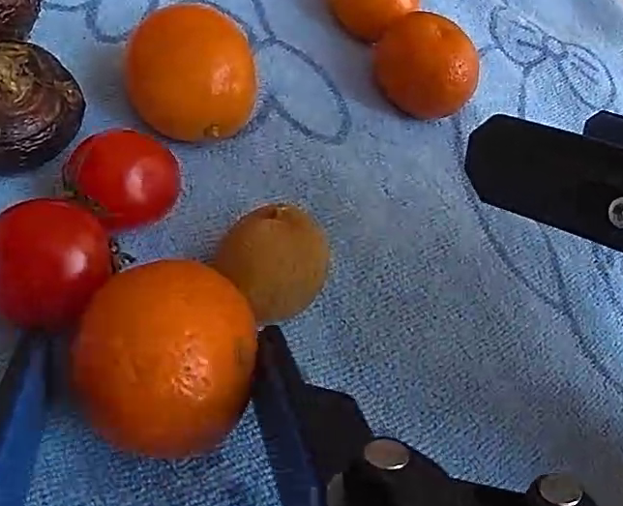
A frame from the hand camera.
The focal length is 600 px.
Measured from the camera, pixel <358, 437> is 9.0 centimetres away.
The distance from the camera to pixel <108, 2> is 18.9 centimetres.
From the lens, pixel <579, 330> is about 18.6 centimetres away.
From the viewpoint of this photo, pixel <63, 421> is 11.4 centimetres away.
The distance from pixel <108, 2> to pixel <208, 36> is 6.4 centimetres.
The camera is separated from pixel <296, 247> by 13.6 centimetres.
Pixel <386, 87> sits 20.4 centimetres from the camera.
